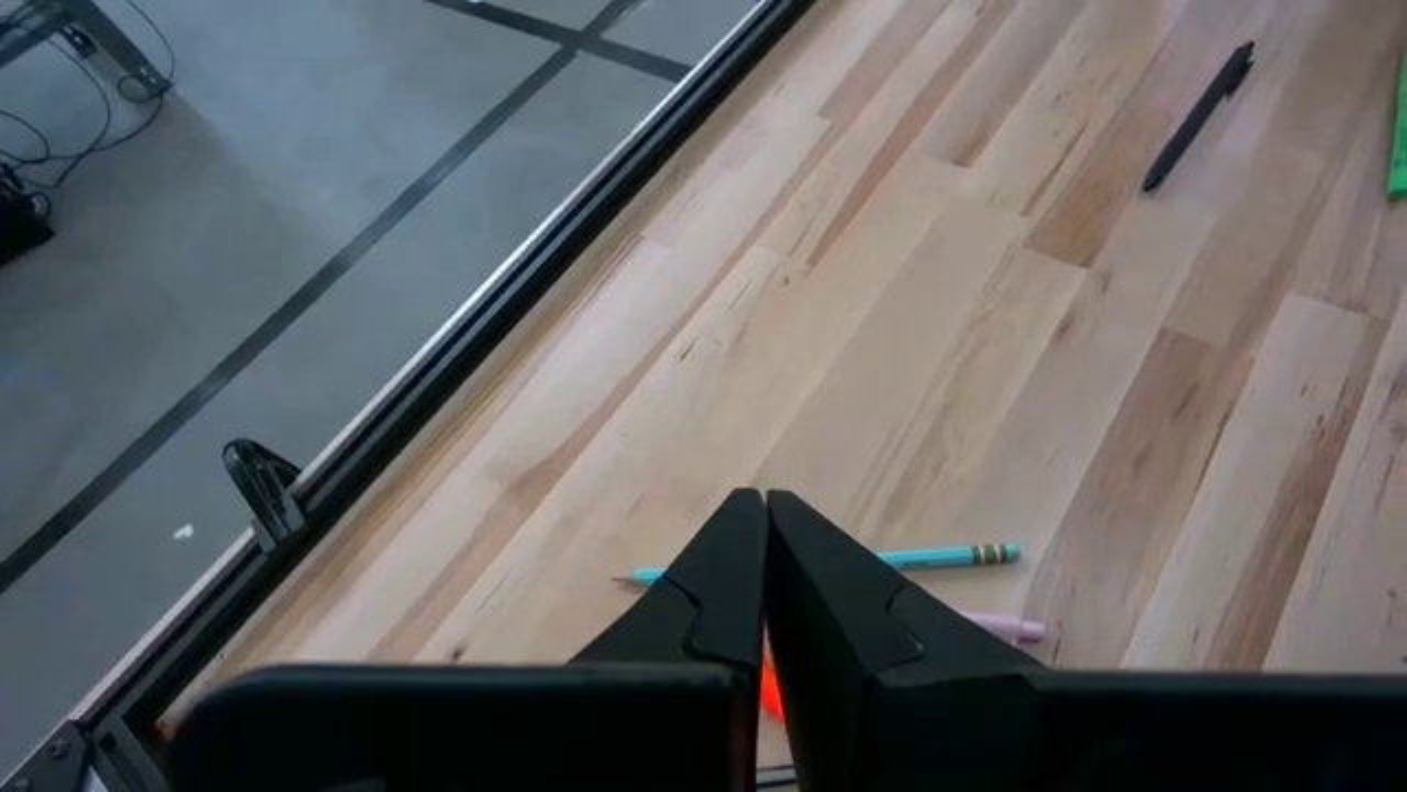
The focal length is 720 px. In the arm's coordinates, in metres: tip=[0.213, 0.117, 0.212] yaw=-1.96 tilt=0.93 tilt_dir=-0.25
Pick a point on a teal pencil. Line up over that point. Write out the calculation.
Teal pencil: at (970, 553)
Spot straight below the gripper: (834, 735)
Gap right in the image ≈ 0.069 m
Gap up in the image ≈ 0.075 m
Image right, in the arm's axes = (cos(yaw), sin(yaw)) = (cos(-1.96), sin(-1.96)) = (-0.379, -0.925)
Image up, in the arm's axes = (-sin(yaw), cos(yaw)) = (0.925, -0.379)
Move = gap right × image right + gap up × image up = 0.069 × (-0.379, -0.925) + 0.075 × (0.925, -0.379) = (0.043, -0.092) m
Target = tip + move = (0.213, 0.117) + (0.043, -0.092) = (0.256, 0.025) m
Length of the move = √(0.043² + (-0.092)²) = 0.102 m
Lined up before the move (within 0.02 m)? 0.102 ≥ 0.02, so no
